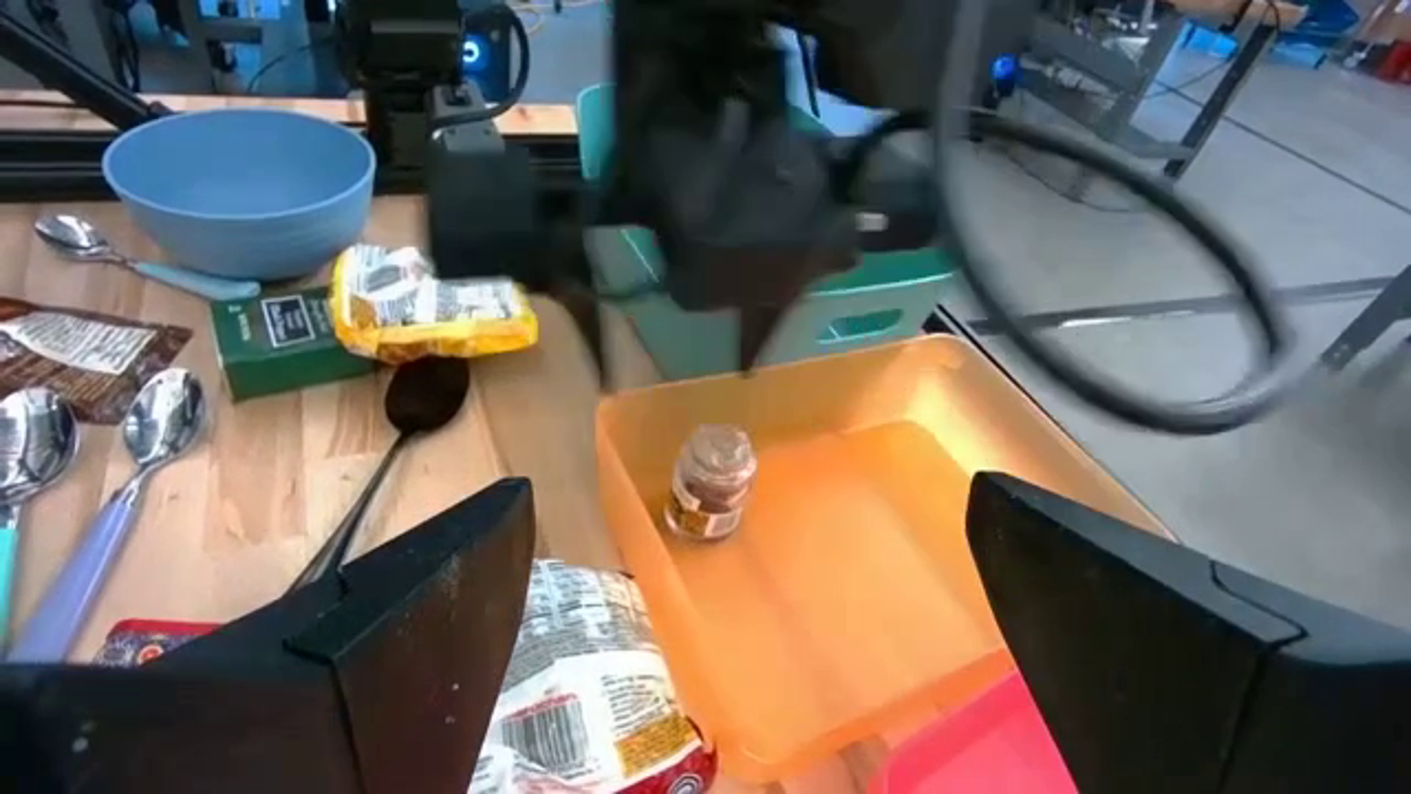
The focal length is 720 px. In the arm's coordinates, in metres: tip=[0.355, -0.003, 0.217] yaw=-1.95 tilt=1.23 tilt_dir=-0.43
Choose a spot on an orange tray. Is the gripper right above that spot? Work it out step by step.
Orange tray: at (882, 550)
Spot straight below the gripper: below the picture
Offset right in the picture ≈ 0.124 m
Offset up in the picture ≈ 0.182 m
Picture right, in the arm's axes = (cos(yaw), sin(yaw)) = (cos(-1.95), sin(-1.95)) = (-0.370, -0.929)
Picture up, in the arm's axes = (-sin(yaw), cos(yaw)) = (0.929, -0.370)
Move = offset right × picture right + offset up × picture up = 0.124 × (-0.370, -0.929) + 0.182 × (0.929, -0.370) = (0.123, -0.183) m
Target = tip + move = (0.355, -0.003) + (0.123, -0.183) = (0.478, -0.186) m
Distance to move = √(0.123² + (-0.183)²) = 0.220 m
Lined up (within 0.02 m)? 0.220 ≥ 0.02, so no
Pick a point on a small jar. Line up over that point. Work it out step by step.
Small jar: at (711, 479)
Spot straight below the gripper: below the picture
Offset right in the picture ≈ 0.017 m
Offset up in the picture ≈ 0.171 m
Picture right, in the arm's axes = (cos(yaw), sin(yaw)) = (cos(-1.95), sin(-1.95)) = (-0.370, -0.929)
Picture up, in the arm's axes = (-sin(yaw), cos(yaw)) = (0.929, -0.370)
Move = offset right × picture right + offset up × picture up = 0.017 × (-0.370, -0.929) + 0.171 × (0.929, -0.370) = (0.153, -0.079) m
Target = tip + move = (0.355, -0.003) + (0.153, -0.079) = (0.508, -0.082) m
Distance to move = √(0.153² + (-0.079)²) = 0.172 m
Lined up to begin with (within 0.02 m)? 0.172 ≥ 0.02, so no
